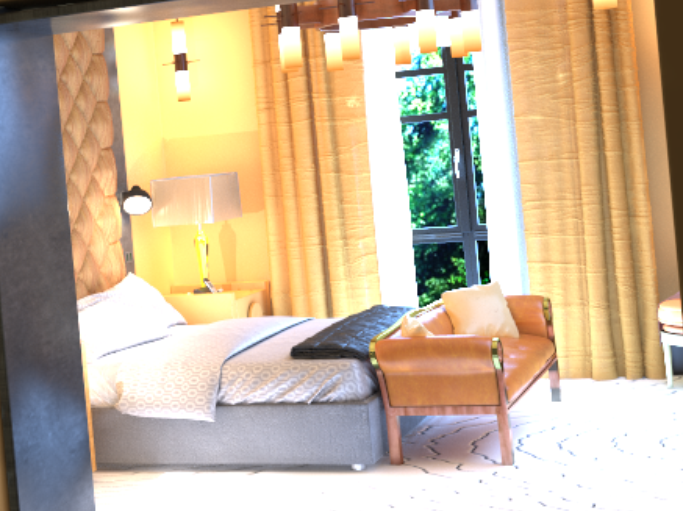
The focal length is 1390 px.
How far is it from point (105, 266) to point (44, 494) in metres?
3.19

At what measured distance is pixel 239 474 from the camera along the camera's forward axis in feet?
22.2

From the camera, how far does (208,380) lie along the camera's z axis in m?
6.80

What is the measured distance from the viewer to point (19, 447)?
515 centimetres

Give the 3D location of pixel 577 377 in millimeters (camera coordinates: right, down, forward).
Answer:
(1417, 728, 8604)

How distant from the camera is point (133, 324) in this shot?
302 inches

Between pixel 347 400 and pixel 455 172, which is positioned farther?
pixel 455 172

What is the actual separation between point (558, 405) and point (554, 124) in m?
1.75

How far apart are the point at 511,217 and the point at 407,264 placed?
0.75m

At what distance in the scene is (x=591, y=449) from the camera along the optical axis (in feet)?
22.2

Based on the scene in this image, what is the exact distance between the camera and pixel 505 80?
8.59m

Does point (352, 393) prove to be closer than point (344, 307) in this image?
Yes

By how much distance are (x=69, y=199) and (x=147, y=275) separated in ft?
4.18

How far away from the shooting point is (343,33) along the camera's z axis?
6.48 metres

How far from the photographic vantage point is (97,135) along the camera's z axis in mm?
8360

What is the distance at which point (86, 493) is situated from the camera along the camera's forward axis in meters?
5.63

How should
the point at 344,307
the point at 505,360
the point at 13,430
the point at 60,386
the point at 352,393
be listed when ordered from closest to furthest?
the point at 13,430, the point at 60,386, the point at 352,393, the point at 505,360, the point at 344,307

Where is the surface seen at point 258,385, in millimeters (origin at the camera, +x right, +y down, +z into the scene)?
(-403, 624, 6744)

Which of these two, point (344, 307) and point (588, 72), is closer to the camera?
point (588, 72)

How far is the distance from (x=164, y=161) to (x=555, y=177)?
2.67 meters

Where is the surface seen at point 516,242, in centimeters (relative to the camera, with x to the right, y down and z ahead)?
(107, -8, 863)

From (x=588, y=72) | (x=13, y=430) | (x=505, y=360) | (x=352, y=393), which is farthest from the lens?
(x=588, y=72)

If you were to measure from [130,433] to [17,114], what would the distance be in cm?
224
